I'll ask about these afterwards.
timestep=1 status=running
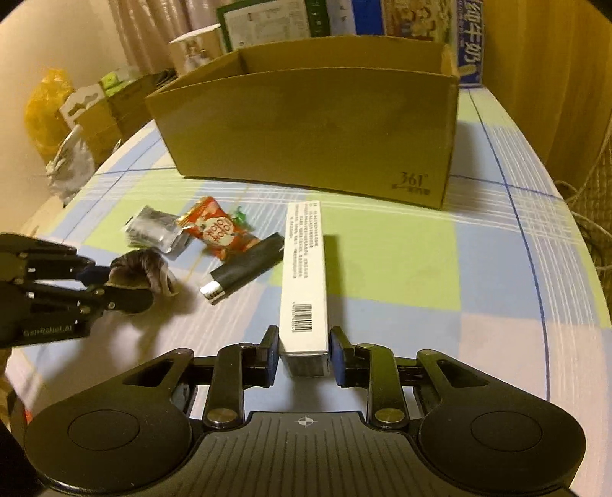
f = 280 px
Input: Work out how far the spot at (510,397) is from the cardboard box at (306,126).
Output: Roughly 9.6 in
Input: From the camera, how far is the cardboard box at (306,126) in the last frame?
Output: Roughly 9.2 in
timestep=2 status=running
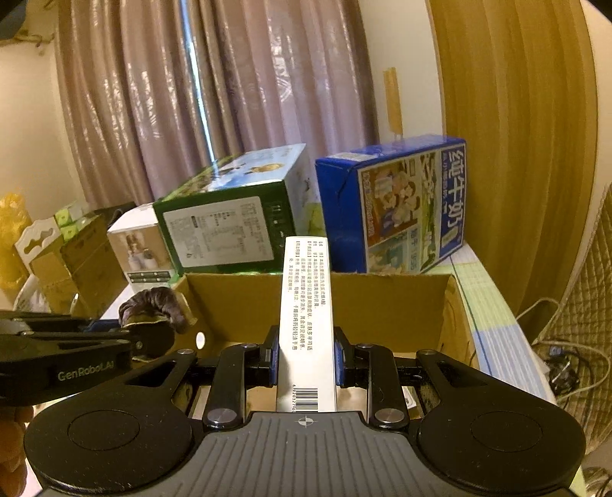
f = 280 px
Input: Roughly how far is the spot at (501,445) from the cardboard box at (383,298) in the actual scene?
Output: Roughly 10.8 in
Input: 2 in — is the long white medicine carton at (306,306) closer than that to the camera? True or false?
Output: False
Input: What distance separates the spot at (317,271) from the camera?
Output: Roughly 5.7 in
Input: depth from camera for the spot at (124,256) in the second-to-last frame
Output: Roughly 7.5 in
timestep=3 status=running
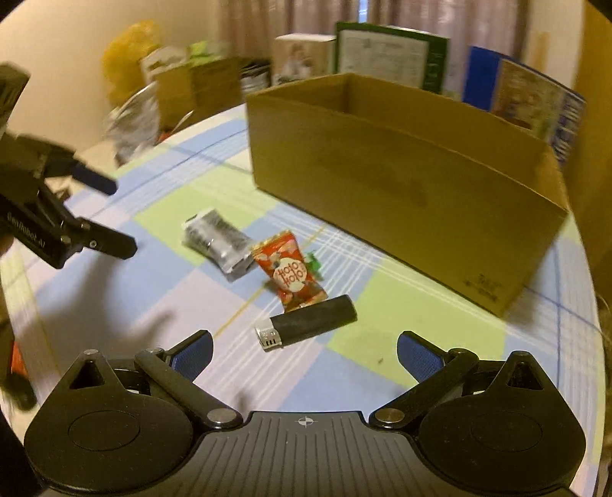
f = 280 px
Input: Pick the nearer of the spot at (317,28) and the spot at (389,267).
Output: The spot at (389,267)
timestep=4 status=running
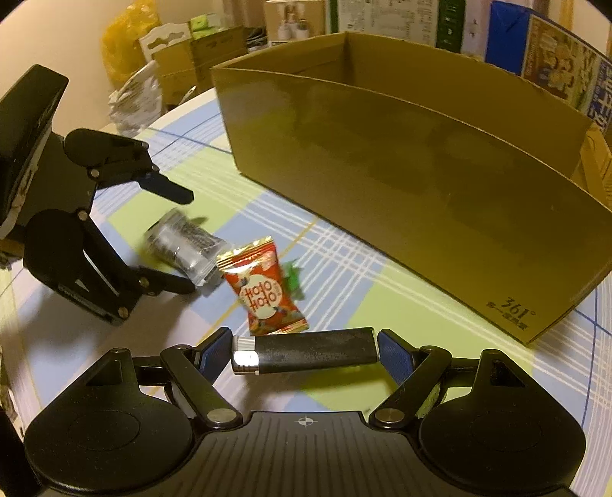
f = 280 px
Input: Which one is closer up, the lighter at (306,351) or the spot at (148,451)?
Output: The spot at (148,451)
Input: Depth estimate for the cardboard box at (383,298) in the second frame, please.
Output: Roughly 12.2 in
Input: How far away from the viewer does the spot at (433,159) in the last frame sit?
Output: Roughly 5.4 in
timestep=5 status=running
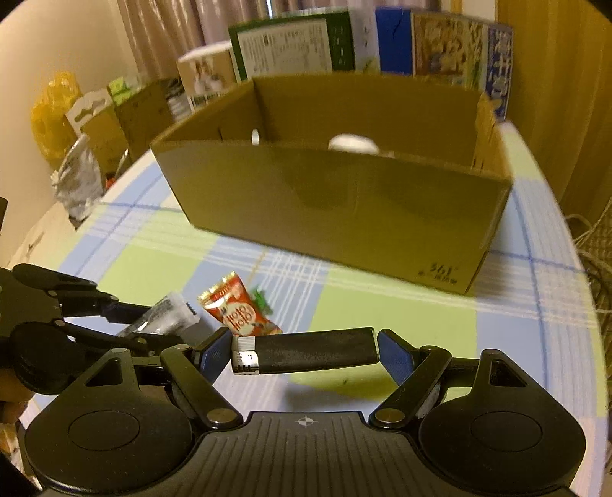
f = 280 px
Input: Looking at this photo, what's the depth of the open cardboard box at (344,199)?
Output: Roughly 8.4 in
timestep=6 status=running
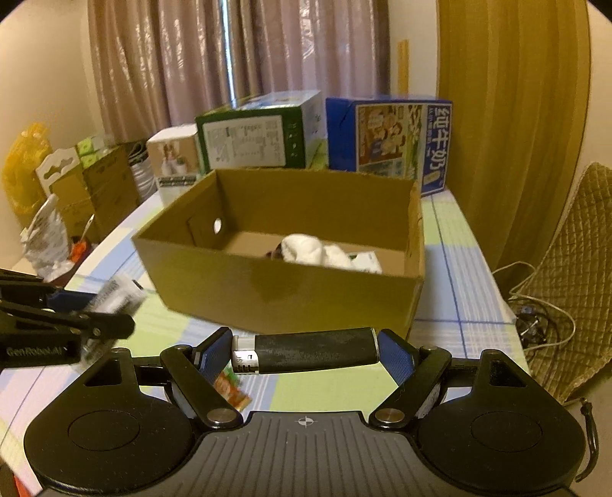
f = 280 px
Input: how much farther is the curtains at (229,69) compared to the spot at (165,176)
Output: Roughly 25.0 in
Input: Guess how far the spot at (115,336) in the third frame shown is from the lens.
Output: Roughly 8.3 in
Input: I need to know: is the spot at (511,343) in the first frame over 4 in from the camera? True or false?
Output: True
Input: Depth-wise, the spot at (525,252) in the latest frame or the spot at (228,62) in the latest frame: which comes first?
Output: The spot at (525,252) in the latest frame
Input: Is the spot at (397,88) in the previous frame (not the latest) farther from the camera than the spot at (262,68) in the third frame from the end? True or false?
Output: True
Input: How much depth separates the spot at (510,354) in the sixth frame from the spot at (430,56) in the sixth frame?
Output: Roughly 9.4 in
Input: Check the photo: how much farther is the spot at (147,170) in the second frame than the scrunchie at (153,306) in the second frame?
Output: Roughly 46.2 in
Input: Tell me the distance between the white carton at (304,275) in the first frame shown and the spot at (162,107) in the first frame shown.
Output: Roughly 11.0 in
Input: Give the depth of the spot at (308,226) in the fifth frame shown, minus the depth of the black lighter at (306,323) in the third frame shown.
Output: 1.5 in
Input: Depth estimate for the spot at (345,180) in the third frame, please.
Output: Roughly 10.4 in
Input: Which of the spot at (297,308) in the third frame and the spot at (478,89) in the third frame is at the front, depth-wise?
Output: The spot at (297,308) in the third frame
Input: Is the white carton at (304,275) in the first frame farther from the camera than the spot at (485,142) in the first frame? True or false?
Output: False
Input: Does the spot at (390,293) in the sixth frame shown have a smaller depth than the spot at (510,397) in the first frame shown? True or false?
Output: False
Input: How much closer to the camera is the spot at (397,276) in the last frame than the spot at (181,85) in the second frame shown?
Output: 35.4 in
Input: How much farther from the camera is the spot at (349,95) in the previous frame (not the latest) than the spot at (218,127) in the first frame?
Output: 2.7 in
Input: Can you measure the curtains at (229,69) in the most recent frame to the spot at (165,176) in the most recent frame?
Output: Roughly 40.9 in
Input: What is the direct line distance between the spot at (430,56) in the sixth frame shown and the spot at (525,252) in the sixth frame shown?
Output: Roughly 26.9 in
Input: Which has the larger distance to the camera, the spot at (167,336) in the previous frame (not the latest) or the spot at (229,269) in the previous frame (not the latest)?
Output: The spot at (229,269) in the previous frame (not the latest)
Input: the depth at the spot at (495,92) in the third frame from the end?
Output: Roughly 8.7 in
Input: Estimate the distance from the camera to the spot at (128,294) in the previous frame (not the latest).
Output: Roughly 11.8 in
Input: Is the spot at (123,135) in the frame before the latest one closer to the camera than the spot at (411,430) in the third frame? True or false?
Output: False
